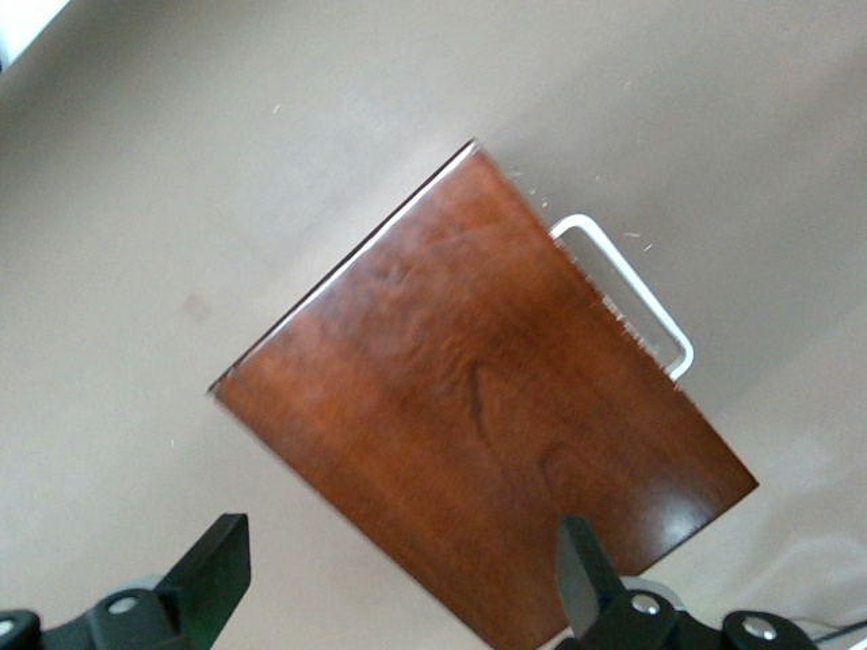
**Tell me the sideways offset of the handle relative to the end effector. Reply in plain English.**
Close to 123 millimetres to the right.

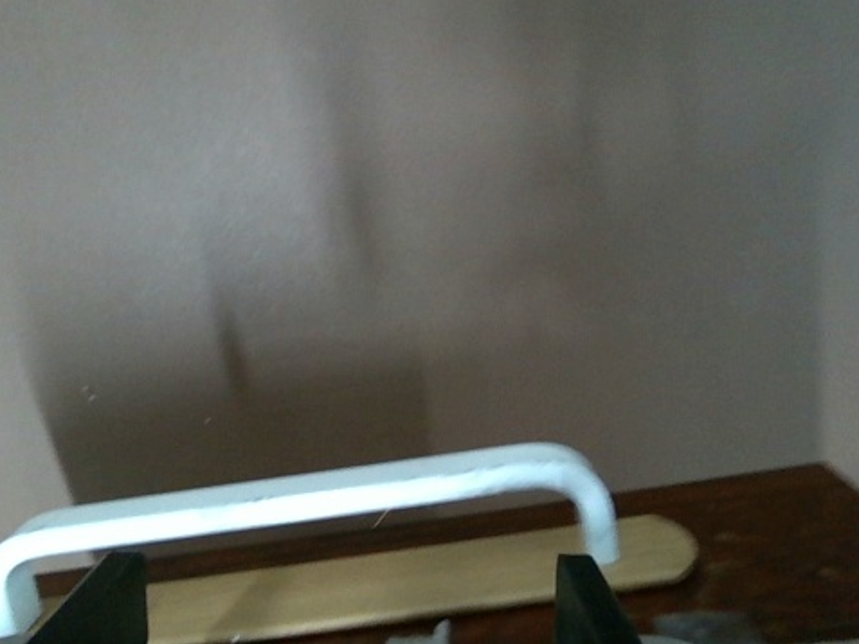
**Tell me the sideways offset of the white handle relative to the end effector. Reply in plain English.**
Close to 28 millimetres to the right.

